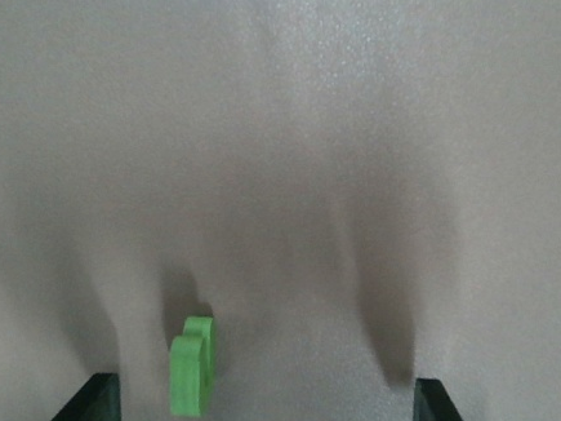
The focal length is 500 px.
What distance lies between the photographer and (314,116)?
14.1cm

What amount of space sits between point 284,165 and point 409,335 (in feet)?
0.212

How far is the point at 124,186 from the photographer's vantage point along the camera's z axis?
0.477 feet

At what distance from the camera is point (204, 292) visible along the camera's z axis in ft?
0.495

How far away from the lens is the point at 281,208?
5.75 inches

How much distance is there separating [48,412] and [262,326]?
0.241 feet

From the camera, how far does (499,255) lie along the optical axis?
0.147 m

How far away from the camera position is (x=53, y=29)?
5.44 inches

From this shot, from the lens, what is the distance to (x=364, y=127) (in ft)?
0.464

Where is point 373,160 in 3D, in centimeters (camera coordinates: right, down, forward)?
(2.7, -1.4, 14.3)

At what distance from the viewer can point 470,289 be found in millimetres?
150

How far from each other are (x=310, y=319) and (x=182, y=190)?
0.178 ft

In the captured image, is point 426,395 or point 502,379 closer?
point 426,395

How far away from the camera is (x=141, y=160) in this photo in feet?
0.473

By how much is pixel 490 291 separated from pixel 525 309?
1.3cm

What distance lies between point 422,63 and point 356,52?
0.019 metres

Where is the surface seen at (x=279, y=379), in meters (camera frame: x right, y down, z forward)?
(0.000, 0.052, 0.155)

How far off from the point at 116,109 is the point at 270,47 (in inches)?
1.82

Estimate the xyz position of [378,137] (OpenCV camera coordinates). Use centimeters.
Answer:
(2.8, -2.1, 14.2)
